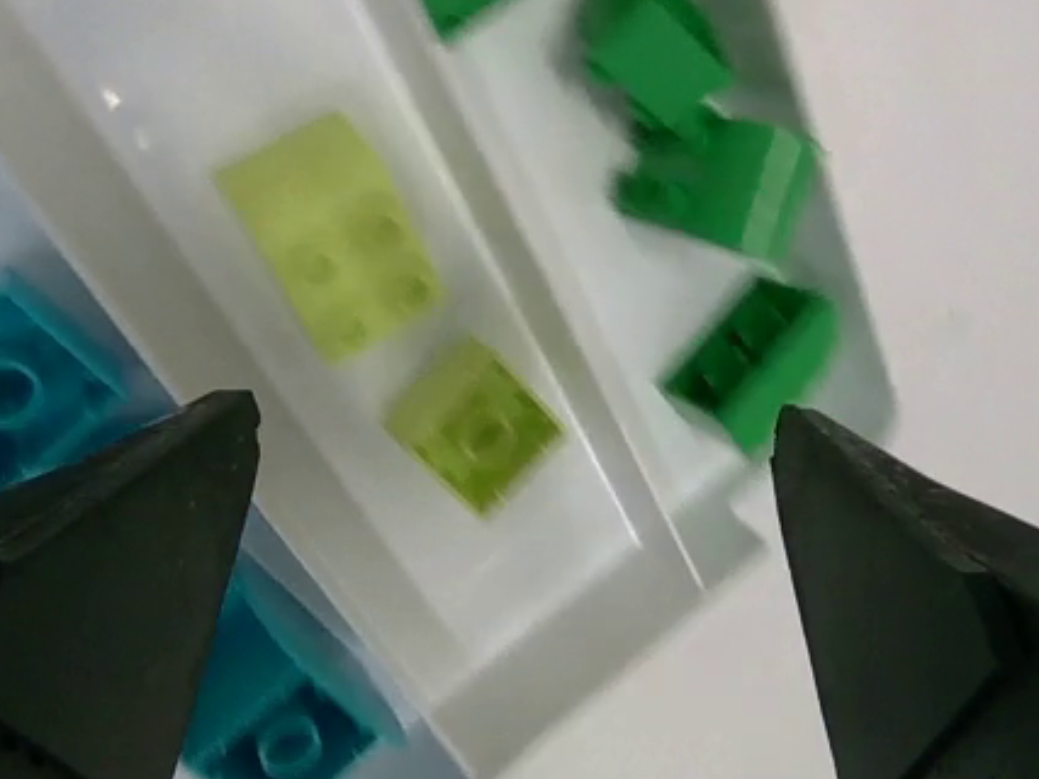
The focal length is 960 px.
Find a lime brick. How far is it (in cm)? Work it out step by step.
Pixel: (317, 203)
Endpoints: (280, 140), (394, 329)
Apparent size = sqrt((394 - 280)^2 + (329 - 140)^2) = 221 px
Physical size: about 4.9 cm
Depth = focal length * physical size / apparent size = 960 * 4.9 / 221 = 21.3 cm
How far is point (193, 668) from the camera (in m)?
0.127
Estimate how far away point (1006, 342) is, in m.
0.361
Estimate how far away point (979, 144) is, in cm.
32.6
